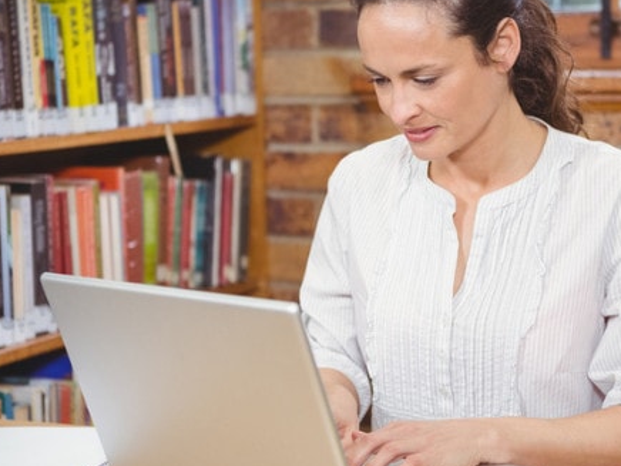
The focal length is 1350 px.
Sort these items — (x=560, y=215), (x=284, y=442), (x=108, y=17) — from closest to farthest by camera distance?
(x=284, y=442) → (x=560, y=215) → (x=108, y=17)

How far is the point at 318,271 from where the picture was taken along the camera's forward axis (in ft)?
6.41

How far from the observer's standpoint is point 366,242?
186 centimetres

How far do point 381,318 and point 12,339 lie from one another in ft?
2.93

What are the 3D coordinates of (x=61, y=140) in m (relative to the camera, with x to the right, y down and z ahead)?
(-0.46, -0.17, 2.52)

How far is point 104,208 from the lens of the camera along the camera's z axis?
2665 mm

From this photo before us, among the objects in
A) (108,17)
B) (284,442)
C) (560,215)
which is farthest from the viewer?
(108,17)

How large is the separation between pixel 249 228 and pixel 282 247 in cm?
9

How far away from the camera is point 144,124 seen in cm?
275

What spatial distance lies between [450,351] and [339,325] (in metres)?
0.21

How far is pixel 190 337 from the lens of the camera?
1224 millimetres

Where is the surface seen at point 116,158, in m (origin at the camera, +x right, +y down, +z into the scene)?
(-0.43, -0.17, 3.05)

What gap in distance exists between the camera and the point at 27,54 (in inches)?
97.1

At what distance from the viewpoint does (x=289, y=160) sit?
3034 millimetres

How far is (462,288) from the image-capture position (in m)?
1.77

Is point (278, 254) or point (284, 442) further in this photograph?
point (278, 254)

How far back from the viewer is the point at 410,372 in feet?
5.93

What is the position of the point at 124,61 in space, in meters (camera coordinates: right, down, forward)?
(-0.37, -0.34, 2.69)

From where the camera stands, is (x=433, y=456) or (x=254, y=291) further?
(x=254, y=291)

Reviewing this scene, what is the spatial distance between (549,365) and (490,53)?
1.35 feet

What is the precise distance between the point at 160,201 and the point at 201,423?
159 cm

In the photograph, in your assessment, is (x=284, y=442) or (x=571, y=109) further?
(x=571, y=109)

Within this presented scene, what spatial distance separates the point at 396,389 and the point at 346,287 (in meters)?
0.18
